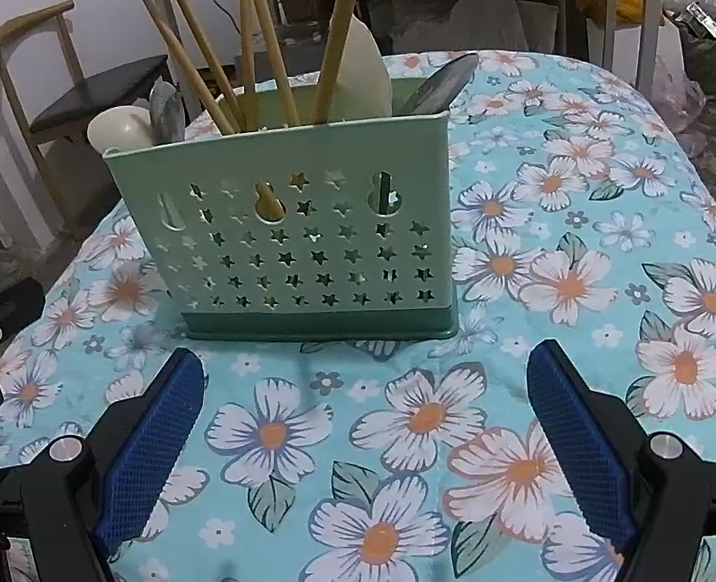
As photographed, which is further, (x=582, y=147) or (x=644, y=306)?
(x=582, y=147)

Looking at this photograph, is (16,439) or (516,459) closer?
(516,459)

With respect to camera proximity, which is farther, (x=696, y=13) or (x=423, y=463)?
(x=696, y=13)

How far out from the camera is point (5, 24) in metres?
0.939

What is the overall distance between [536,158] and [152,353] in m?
0.354

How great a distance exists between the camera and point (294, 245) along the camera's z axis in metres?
0.253

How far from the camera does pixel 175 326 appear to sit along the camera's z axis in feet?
1.065

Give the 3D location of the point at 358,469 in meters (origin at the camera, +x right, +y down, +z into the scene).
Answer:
(0.000, 0.093, 0.232)

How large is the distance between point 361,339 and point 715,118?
72.45 inches

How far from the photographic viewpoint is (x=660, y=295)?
0.888 feet

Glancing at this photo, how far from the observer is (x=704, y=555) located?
159 millimetres

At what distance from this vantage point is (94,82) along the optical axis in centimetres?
119.4

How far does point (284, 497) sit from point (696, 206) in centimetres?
37.5

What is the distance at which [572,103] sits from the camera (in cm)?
46.2

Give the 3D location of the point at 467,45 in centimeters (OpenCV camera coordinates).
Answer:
(32.5, -71.1, 122.8)

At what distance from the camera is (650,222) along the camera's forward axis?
12.34 inches

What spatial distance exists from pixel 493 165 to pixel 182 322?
0.954ft

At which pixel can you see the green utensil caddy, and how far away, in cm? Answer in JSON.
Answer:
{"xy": [306, 252], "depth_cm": 25.6}
